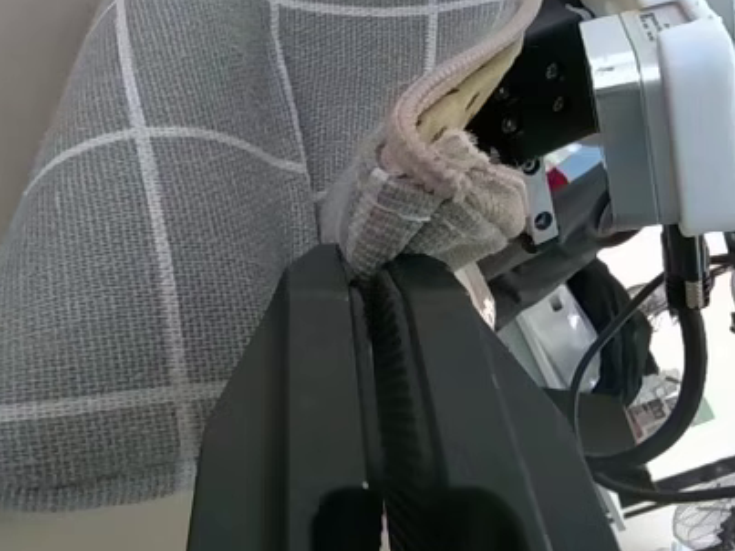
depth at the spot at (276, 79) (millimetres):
133
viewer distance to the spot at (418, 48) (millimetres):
140
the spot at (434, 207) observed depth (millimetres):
82
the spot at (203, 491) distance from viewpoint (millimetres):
62
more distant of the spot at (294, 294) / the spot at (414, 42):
spot at (414, 42)
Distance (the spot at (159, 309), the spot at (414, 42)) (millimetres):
77
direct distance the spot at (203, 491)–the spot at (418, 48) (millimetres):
104
